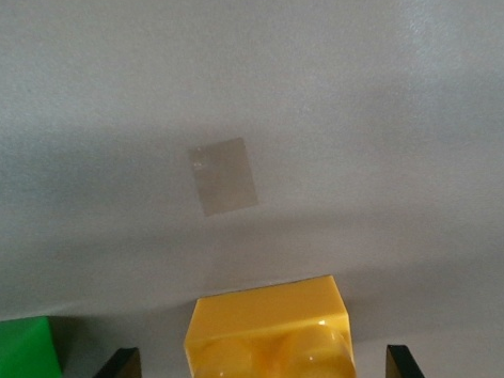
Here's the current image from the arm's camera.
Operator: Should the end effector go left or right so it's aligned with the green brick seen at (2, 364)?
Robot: left
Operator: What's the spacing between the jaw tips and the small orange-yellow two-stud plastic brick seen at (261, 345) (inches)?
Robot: ~0.3 in
